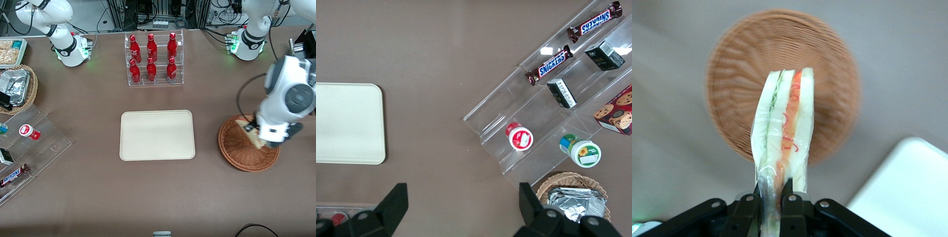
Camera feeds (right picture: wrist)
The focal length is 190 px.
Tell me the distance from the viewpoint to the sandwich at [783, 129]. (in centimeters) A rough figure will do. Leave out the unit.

16

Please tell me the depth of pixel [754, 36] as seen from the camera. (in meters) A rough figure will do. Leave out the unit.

0.36

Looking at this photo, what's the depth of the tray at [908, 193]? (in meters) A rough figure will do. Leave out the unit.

0.41

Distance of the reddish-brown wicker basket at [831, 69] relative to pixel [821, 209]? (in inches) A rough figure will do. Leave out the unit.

12

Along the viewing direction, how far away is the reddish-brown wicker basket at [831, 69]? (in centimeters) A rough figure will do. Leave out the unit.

36

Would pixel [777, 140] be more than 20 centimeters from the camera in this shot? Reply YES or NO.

NO

